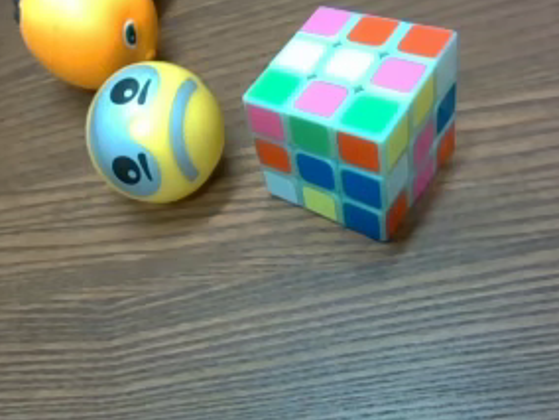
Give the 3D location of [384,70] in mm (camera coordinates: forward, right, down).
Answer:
(225, 35, -47)

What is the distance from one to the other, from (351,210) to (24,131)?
19.2 centimetres

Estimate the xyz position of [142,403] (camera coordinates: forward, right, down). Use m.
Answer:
(0.222, -0.049, 0.069)

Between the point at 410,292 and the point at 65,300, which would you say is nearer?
the point at 410,292

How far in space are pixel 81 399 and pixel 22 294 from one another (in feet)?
0.202

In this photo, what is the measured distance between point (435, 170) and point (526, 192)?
3.3 cm

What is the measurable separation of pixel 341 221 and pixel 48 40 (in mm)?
167

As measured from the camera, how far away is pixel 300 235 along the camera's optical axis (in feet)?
0.844

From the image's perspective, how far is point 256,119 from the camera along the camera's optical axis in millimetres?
234

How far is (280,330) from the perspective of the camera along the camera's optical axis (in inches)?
9.12

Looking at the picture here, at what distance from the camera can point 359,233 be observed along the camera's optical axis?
0.829ft

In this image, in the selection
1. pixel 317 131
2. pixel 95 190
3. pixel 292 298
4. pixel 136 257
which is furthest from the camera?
pixel 95 190

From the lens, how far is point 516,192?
0.827 ft

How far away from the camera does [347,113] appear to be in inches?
8.49

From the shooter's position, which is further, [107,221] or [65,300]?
[107,221]

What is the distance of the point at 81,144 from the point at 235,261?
4.60 inches

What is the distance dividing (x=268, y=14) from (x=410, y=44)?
14.4 cm

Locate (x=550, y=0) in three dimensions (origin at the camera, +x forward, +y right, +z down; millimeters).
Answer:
(317, 124, -96)

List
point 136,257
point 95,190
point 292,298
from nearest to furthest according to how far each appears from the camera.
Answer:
point 292,298, point 136,257, point 95,190

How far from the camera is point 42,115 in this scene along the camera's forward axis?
0.340 metres

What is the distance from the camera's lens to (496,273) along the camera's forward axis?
0.762 ft

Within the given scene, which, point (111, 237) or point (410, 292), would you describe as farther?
point (111, 237)

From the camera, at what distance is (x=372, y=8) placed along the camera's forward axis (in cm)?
34.0
